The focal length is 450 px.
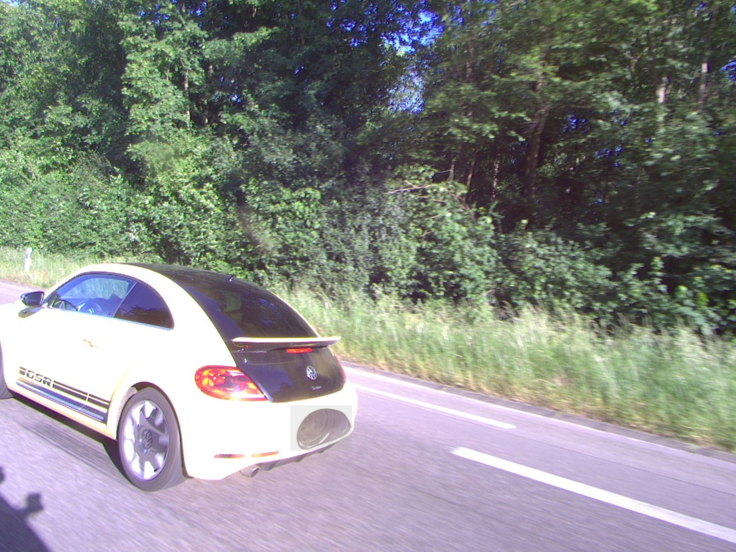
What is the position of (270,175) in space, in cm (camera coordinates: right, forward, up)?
(-306, 1424, 304)

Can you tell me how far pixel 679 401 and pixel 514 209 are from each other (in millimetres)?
9694

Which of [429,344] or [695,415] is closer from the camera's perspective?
[695,415]

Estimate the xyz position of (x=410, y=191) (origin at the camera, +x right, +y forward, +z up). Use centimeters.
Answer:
(120, 1308, 233)

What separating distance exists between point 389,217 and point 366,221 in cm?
65

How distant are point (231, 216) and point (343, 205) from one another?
4370 mm

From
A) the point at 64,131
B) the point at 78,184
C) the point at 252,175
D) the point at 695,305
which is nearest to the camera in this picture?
the point at 695,305

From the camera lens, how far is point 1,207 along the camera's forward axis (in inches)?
916

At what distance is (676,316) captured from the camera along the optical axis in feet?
30.4

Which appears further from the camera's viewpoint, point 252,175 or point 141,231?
point 141,231

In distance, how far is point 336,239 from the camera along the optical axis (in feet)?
42.6

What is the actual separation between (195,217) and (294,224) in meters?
4.64

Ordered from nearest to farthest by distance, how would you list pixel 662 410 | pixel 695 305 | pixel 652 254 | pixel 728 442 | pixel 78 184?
pixel 728 442, pixel 662 410, pixel 695 305, pixel 652 254, pixel 78 184

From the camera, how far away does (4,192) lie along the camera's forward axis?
22722 millimetres

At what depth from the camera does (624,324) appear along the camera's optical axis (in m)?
10.2

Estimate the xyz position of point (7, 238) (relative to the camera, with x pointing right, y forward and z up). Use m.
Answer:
(-18.19, 22.55, 1.81)

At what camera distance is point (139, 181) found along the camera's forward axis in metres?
25.1

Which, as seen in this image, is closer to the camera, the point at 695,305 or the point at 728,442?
the point at 728,442

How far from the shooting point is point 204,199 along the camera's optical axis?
1542cm

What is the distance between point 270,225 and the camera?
13.8 meters

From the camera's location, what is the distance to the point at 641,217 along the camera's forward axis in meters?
10.7

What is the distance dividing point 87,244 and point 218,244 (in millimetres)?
9116

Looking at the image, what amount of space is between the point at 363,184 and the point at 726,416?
31.2 feet
